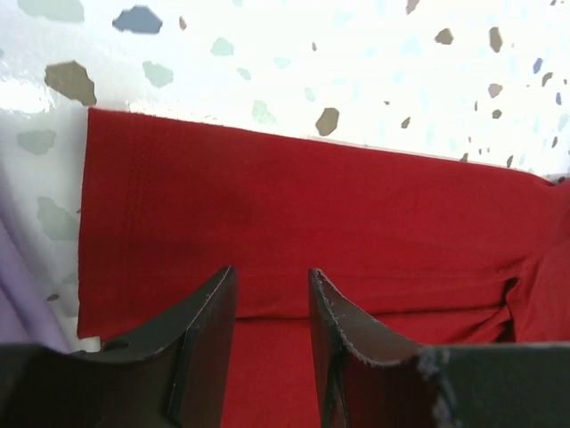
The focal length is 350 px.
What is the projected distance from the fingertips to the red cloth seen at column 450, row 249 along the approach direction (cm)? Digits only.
9.1

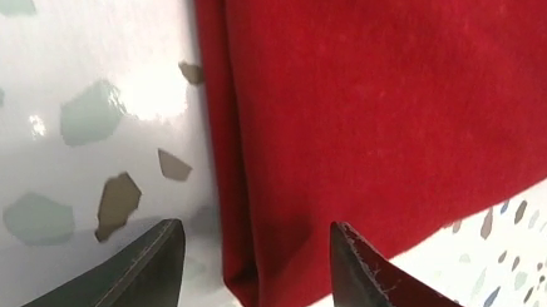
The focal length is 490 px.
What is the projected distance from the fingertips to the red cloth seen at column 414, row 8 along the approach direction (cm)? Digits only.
6.1

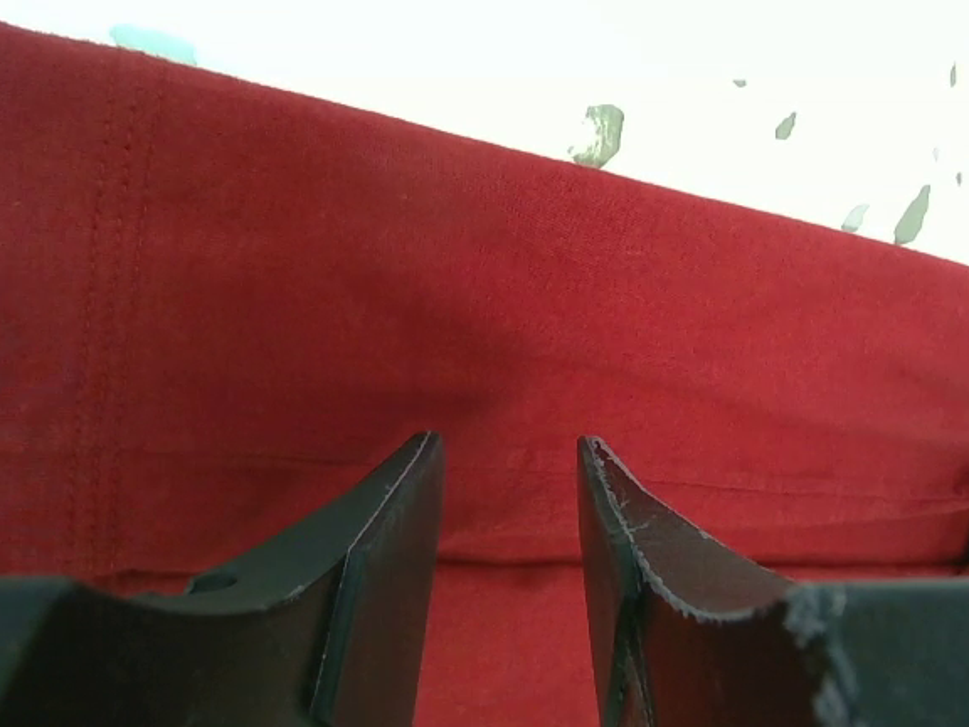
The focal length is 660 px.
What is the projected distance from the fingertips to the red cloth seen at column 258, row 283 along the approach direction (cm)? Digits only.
1.6

